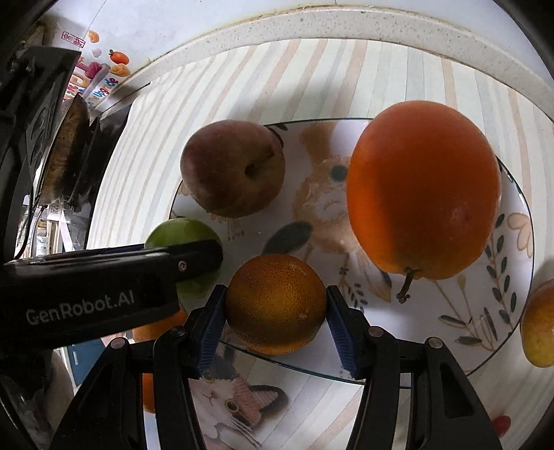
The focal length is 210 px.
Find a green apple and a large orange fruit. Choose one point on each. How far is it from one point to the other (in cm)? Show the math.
Green apple: at (181, 230), depth ≈ 13.1 cm
Large orange fruit: at (276, 300), depth ≈ 8.8 cm
Difference across the image ≈ 6.9 cm
Depth difference = 13.1 − 8.8 = 4.3 cm
Straight-line distance = √(difference across the image² + depth difference²) = √(6.9² + 4.3²) = 8.1 cm
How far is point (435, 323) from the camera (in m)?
0.10
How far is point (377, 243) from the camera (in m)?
0.07
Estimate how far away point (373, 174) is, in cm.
6.5
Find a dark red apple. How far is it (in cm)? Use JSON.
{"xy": [231, 161], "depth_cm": 10.2}
